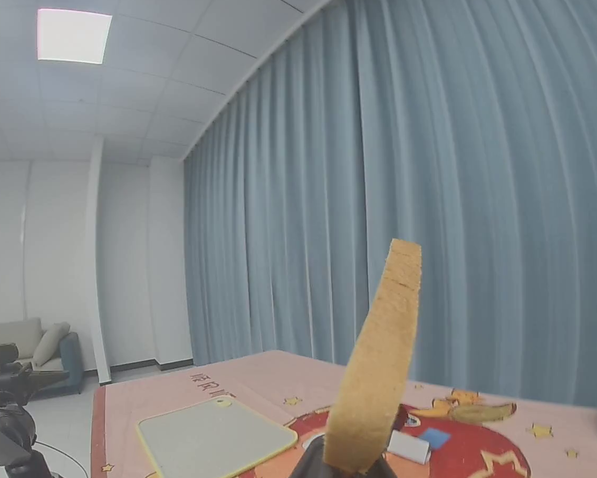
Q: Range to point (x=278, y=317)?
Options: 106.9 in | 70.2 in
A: 70.2 in
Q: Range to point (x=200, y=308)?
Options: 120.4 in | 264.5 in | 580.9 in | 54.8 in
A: 120.4 in
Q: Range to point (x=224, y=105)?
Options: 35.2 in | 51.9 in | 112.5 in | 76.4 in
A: 112.5 in
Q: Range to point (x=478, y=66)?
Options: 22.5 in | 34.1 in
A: 34.1 in
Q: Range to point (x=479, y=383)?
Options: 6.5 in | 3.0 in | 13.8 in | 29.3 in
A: 29.3 in
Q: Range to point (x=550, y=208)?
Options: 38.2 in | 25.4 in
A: 25.4 in
